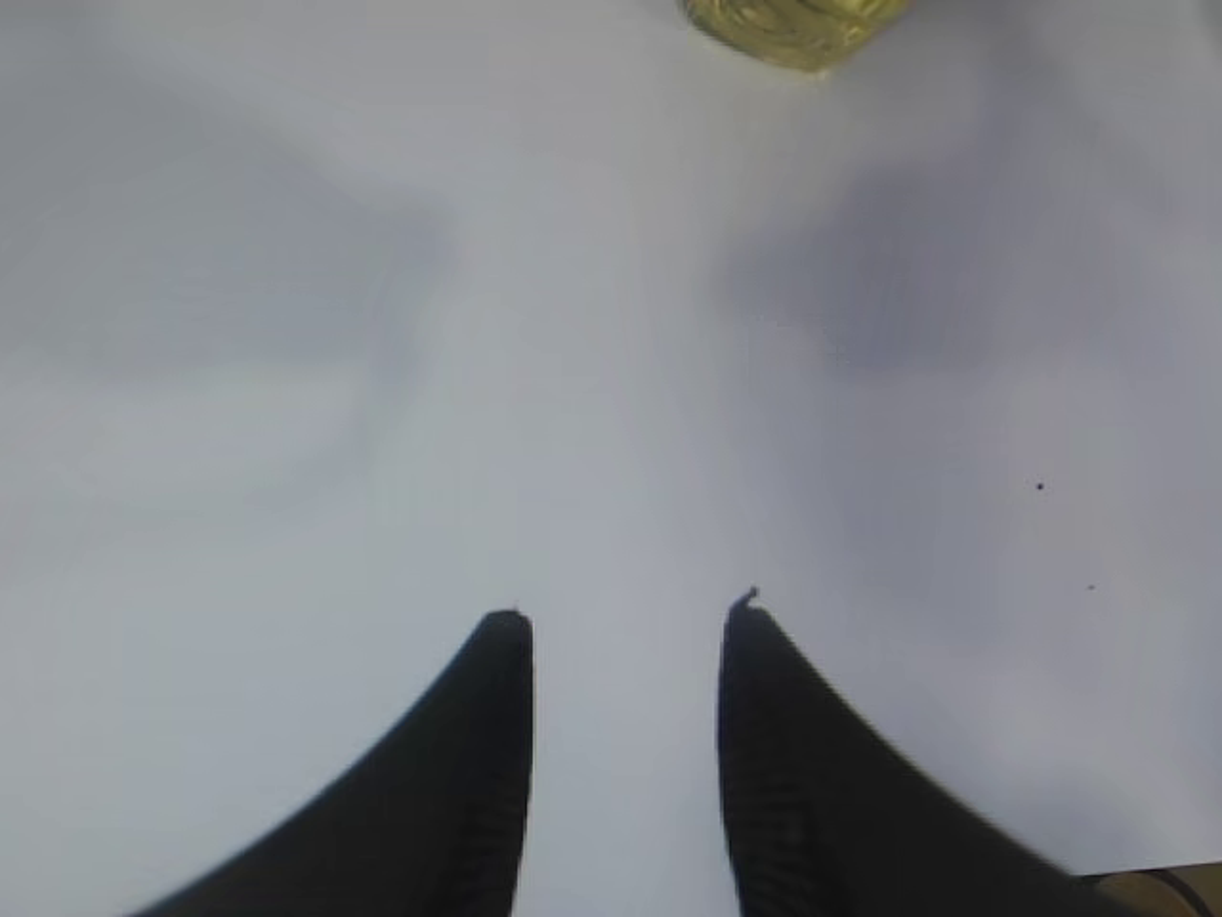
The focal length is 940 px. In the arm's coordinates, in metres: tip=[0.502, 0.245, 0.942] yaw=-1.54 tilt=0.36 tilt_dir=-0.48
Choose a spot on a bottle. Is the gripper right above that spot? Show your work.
Bottle: pixel (791, 33)
Where the gripper would land: (519, 497)
Error right in the picture ≈ 0.079 m
Error up in the picture ≈ 0.141 m
Picture right, in the arm's axes = (cos(yaw), sin(yaw)) = (cos(-1.54), sin(-1.54)) = (0.031, -1.000)
Picture up, in the arm's axes = (-sin(yaw), cos(yaw)) = (1.000, 0.031)
Move = error right · picture right + error up · picture up = 0.079 · (0.031, -1.000) + 0.141 · (1.000, 0.031) = (0.143, -0.075) m
New position = tip + move = (0.502, 0.245) + (0.143, -0.075) = (0.645, 0.170) m
Distance to move = √(0.143² + (-0.075)²) = 0.161 m
Lined up (within 0.02 m)? 0.161 ≥ 0.02, so no
